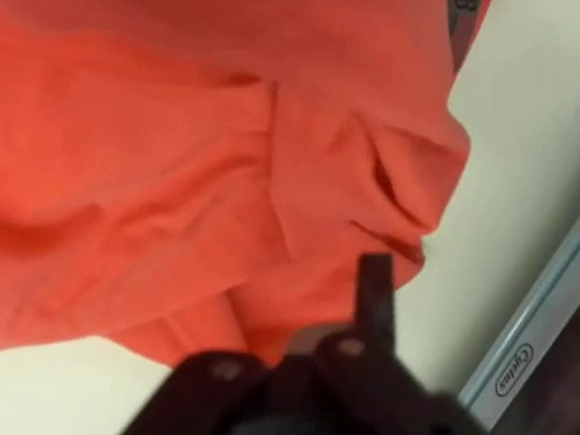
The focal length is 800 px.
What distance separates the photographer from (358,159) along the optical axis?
30.0 centimetres

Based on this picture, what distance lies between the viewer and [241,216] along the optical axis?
31.1cm

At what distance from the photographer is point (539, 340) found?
0.35 m

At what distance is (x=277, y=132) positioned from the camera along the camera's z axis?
0.29 metres

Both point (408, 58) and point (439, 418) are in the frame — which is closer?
point (439, 418)

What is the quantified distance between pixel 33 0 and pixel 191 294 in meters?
0.12

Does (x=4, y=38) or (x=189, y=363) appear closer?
(x=189, y=363)

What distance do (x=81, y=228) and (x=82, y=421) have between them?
0.341 feet

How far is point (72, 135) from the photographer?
0.29 m

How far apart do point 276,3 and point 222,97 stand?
0.138 feet

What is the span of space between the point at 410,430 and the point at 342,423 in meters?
0.02

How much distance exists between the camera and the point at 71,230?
302mm

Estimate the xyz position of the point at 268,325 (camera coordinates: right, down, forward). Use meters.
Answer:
(-0.009, 0.046, 0.345)

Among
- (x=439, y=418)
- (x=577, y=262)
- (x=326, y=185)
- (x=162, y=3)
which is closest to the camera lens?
(x=439, y=418)

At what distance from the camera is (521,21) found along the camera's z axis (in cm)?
31.5

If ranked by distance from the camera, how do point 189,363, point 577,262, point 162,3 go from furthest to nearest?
point 577,262 → point 162,3 → point 189,363

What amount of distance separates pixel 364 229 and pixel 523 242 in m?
0.09

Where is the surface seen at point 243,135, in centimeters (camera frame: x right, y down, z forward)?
(-1.7, -3.1, 30.1)

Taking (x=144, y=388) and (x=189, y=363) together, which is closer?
(x=189, y=363)

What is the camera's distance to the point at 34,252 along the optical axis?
0.30 meters

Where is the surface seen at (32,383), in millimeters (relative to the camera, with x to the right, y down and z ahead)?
(-106, 69, 346)

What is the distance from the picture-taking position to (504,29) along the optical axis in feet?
1.03

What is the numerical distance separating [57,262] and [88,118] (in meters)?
0.06
